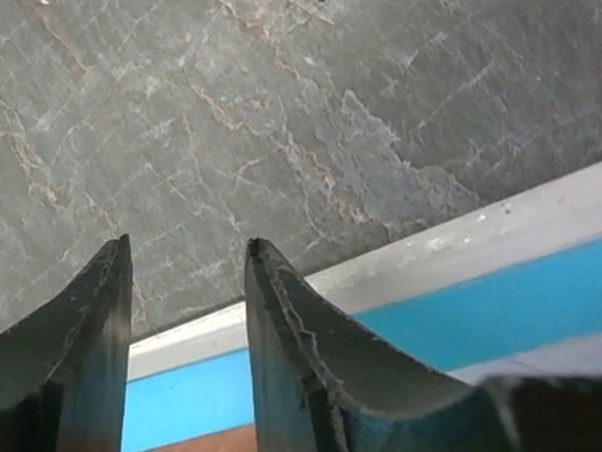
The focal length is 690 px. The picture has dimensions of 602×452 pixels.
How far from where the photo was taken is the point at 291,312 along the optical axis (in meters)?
0.101

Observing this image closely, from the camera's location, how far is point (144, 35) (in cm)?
21.3

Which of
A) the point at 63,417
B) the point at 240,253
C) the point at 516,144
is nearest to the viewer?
the point at 63,417

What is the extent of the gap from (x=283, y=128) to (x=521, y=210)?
6.9 centimetres

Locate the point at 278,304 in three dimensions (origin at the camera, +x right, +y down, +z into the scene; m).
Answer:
(-0.004, 0.012, 0.105)

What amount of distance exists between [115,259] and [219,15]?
108 mm

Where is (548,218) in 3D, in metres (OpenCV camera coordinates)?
(0.063, -0.003, 0.192)

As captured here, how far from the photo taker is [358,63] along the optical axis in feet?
0.657

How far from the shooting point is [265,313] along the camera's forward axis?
11.0 cm

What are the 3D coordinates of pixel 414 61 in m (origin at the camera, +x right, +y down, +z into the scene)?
(0.031, -0.046, 0.197)

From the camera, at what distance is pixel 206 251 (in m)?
0.217

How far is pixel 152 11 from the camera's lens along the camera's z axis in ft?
0.694

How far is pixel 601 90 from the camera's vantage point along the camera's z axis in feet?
0.618

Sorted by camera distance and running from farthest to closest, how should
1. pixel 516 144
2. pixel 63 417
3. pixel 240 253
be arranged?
pixel 240 253 → pixel 516 144 → pixel 63 417

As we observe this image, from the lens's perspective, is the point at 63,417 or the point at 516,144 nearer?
the point at 63,417

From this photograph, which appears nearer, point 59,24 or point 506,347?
point 506,347

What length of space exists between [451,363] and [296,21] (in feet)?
0.349

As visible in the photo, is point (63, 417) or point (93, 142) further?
point (93, 142)

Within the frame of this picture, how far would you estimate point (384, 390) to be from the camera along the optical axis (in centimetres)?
7.4

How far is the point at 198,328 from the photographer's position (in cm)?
21.8

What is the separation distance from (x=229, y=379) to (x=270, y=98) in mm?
87

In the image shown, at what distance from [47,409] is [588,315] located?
0.160 m

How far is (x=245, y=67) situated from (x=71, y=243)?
84 mm
